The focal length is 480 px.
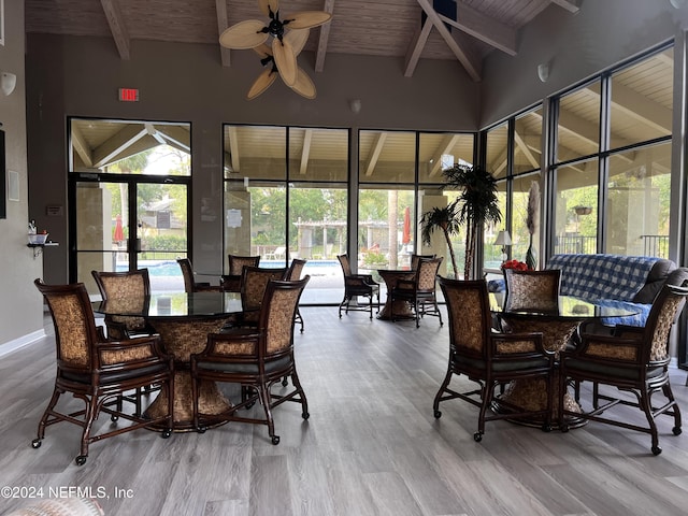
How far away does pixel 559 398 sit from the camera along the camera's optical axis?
3170mm

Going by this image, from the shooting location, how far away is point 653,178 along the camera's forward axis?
5.16 metres

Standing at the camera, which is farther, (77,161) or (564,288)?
(77,161)

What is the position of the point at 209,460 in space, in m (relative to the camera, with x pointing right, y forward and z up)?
(-0.74, 2.66, -1.12)

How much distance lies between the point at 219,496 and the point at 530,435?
1927 millimetres

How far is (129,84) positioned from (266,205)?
300cm

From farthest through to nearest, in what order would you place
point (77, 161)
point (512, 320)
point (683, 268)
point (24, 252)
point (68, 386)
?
1. point (77, 161)
2. point (24, 252)
3. point (683, 268)
4. point (512, 320)
5. point (68, 386)

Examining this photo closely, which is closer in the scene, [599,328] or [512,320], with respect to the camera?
[512,320]

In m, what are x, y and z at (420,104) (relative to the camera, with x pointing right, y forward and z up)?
(1.41, 8.89, 2.82)

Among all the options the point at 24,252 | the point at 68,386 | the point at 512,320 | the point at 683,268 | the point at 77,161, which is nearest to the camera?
the point at 68,386

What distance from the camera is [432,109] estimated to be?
29.3 ft

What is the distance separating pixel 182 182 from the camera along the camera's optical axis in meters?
8.34

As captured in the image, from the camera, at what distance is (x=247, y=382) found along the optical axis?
114 inches

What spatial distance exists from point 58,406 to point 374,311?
18.2 feet

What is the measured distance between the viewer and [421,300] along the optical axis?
7113mm

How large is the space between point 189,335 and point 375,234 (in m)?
6.17

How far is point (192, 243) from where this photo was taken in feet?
27.5

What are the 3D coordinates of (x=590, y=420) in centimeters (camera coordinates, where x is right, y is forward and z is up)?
(166, 324, -109)

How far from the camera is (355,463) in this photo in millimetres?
2650

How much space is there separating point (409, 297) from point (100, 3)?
21.0ft

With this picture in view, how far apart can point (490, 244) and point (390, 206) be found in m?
1.98

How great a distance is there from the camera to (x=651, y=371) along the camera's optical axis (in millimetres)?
2926
